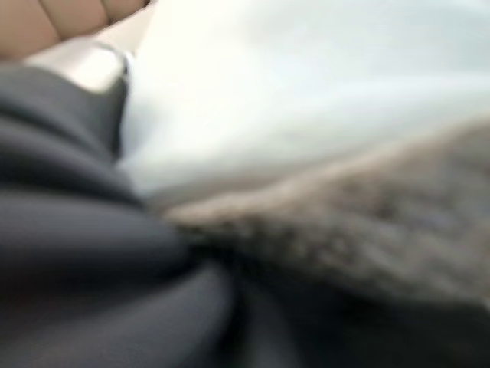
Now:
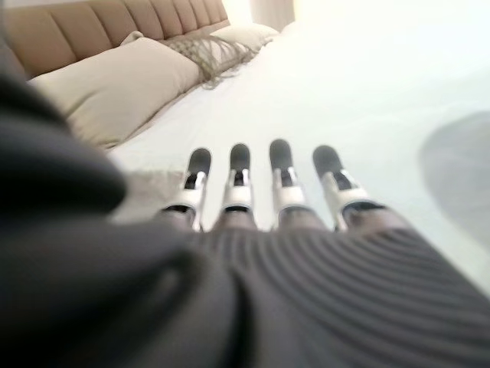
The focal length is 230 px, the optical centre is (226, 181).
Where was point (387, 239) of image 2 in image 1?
moved
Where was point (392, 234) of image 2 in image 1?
moved
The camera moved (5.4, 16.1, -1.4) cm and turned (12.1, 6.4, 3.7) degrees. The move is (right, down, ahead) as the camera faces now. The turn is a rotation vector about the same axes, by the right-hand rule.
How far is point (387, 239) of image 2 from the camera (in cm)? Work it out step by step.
Same point in image 1: it moved, so can't triangulate
Estimated depth ≈ 6.4 cm
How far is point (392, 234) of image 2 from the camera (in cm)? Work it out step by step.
Same point in image 1: it moved, so can't triangulate
Estimated depth ≈ 6.5 cm
